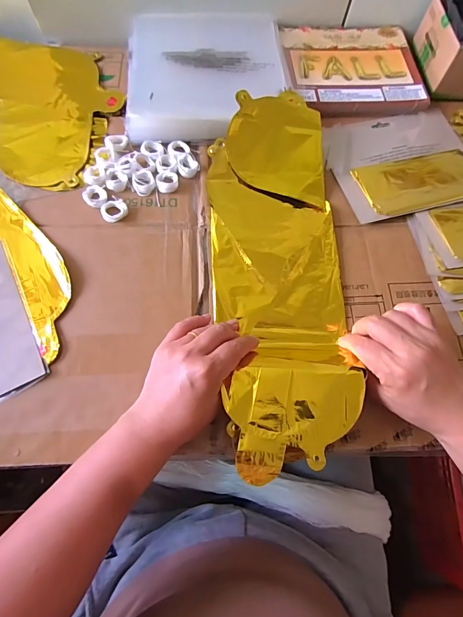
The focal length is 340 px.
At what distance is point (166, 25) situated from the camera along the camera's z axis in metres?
0.50

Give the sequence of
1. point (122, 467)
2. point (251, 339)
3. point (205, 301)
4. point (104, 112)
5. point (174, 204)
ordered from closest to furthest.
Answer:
point (122, 467), point (251, 339), point (205, 301), point (174, 204), point (104, 112)

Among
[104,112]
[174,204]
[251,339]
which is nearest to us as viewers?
[251,339]

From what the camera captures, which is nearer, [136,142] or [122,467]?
[122,467]

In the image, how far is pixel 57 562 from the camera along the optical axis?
0.24m

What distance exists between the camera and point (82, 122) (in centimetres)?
45.1

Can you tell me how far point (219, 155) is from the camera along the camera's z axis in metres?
0.42

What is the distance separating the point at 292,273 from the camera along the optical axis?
38.4cm

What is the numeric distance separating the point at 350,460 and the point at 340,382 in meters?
0.27

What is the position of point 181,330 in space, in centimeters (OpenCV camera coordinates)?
(-4.8, 2.1, 32.7)

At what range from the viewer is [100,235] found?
391 mm

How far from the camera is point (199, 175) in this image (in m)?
0.43

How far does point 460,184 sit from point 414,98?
0.15 meters

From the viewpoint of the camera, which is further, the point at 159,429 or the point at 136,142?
the point at 136,142

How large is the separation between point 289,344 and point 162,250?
17.7 cm

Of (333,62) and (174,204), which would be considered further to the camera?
(333,62)

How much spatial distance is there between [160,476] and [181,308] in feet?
0.81

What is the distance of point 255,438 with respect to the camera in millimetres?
291

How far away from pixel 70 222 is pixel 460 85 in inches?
22.00

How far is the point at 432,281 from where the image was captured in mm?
384

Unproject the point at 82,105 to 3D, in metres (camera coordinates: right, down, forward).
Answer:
(-0.205, -0.278, 0.462)

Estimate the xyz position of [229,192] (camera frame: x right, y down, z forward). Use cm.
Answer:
(-0.3, -14.3, 41.8)

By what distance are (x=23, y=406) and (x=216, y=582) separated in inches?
9.79
